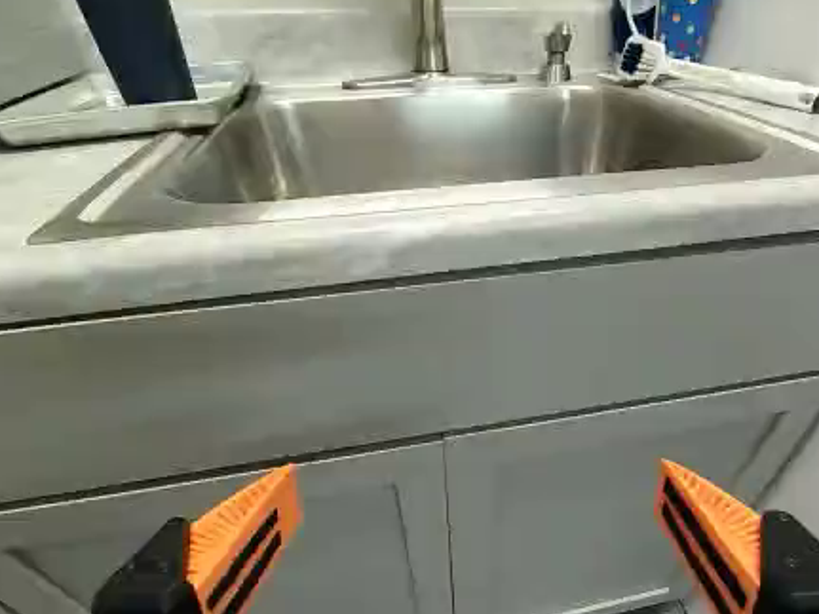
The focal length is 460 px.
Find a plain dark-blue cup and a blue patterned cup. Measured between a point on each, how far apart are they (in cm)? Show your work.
Plain dark-blue cup: pixel (124, 12), depth ≈ 42.2 cm
Blue patterned cup: pixel (690, 4), depth ≈ 62.2 cm
Offset across the image ≈ 65.6 cm
Depth offset = 62.2 − 42.2 = 20.0 cm
Total distance = √(offset across the image² + depth offset²) = √(65.6² + 20.0²) = 68.6 cm
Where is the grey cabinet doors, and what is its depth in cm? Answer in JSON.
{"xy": [559, 516], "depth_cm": 61.4}
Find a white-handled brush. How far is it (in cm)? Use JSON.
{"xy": [742, 84], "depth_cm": 57.7}
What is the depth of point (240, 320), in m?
0.302
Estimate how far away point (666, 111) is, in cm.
56.3
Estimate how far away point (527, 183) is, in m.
0.341
